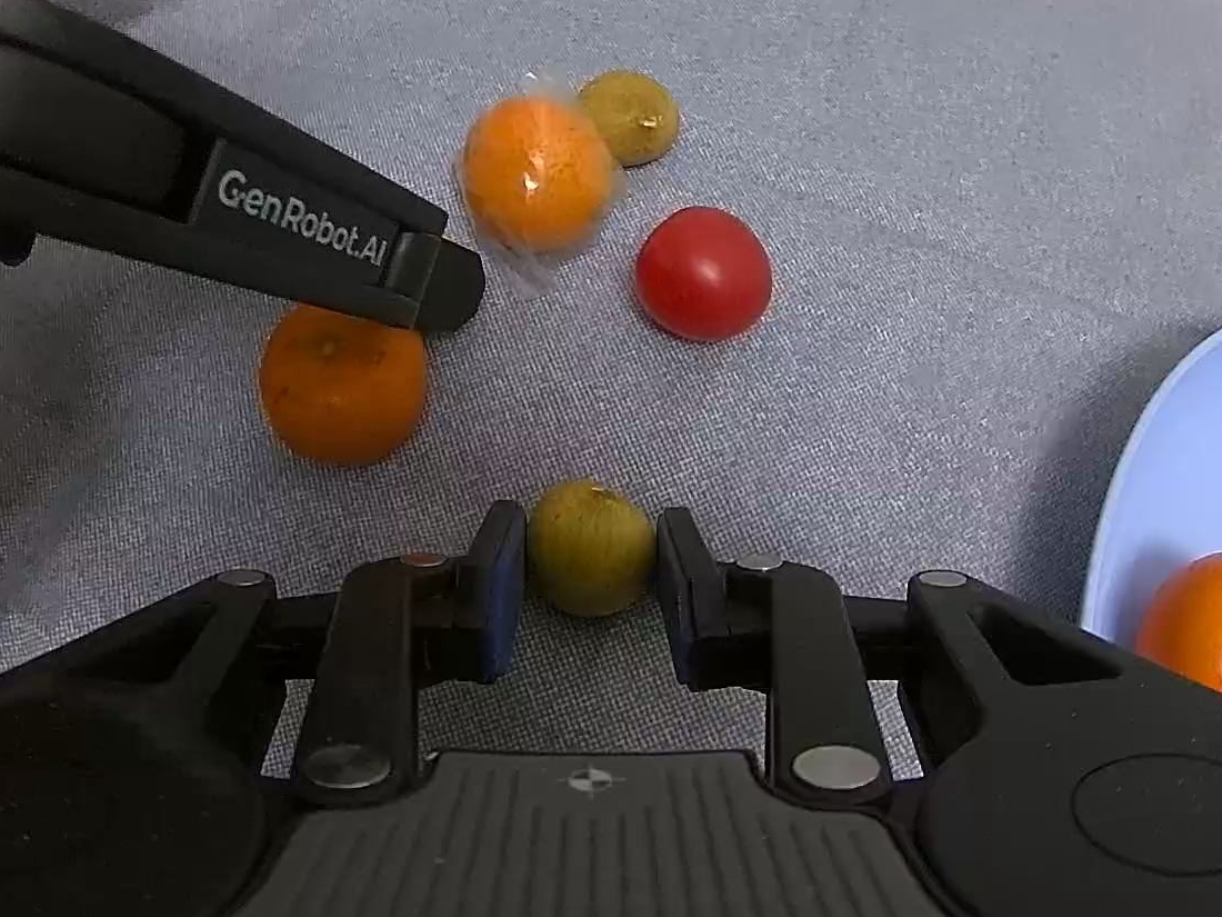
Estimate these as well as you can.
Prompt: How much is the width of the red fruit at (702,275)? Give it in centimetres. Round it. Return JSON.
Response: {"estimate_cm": 3}

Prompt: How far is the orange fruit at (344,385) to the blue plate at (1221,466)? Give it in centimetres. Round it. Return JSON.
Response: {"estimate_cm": 21}

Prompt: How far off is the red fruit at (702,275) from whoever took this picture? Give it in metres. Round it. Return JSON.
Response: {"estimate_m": 0.19}

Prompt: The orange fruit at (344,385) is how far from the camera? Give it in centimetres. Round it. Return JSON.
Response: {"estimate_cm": 17}

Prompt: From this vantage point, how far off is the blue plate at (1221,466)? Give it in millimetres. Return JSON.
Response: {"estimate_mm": 163}

